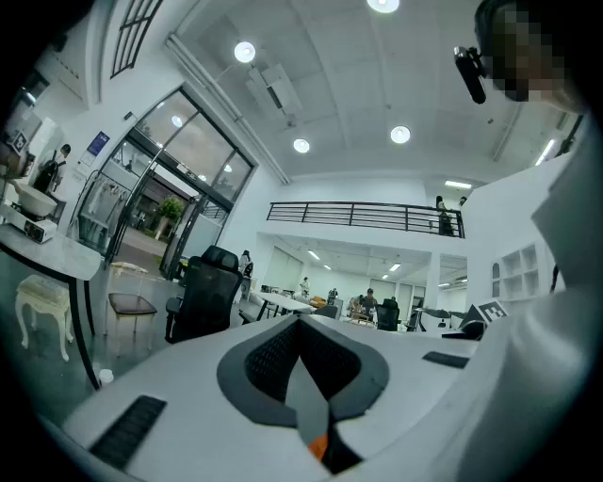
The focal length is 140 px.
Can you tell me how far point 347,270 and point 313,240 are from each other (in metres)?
4.293

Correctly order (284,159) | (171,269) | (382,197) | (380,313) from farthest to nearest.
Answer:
(284,159) > (382,197) > (171,269) > (380,313)

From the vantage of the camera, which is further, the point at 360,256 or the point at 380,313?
the point at 360,256

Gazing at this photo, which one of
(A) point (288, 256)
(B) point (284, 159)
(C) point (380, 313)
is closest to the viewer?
(C) point (380, 313)

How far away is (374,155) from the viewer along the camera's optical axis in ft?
14.029

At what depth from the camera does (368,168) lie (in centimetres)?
422.9

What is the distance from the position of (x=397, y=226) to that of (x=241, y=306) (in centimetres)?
492.1

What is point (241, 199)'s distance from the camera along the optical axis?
4.272 m

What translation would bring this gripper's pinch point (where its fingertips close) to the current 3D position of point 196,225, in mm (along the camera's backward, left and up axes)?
(-3279, 2852, 465)

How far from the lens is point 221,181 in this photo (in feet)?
12.951

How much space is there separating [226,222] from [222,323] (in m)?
3.639

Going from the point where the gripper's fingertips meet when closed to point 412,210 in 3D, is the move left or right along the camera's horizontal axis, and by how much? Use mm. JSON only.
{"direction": "right", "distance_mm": 3122}

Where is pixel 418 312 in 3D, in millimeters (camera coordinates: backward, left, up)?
(-1989, -2155, -1309)

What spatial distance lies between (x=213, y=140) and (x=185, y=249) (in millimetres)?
3316

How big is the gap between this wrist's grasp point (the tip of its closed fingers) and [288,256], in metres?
7.323

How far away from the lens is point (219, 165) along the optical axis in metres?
3.756

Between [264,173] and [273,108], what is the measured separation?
2284 mm

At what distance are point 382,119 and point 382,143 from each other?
84.1cm

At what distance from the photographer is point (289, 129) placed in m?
4.313

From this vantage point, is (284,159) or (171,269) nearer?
(171,269)

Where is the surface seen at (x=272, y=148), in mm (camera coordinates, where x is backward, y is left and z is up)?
(-4912, 1071, 3586)

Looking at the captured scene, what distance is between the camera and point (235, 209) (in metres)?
4.179

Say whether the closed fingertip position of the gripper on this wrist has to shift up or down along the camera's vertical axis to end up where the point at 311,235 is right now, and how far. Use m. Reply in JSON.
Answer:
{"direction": "up", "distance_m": 0.189}

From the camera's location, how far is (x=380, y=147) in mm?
4004

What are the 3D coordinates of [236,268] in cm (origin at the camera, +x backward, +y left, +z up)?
(-128.1, 61.5, -27.2)

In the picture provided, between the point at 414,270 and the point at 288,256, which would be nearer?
the point at 414,270

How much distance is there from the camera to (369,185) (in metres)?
4.187
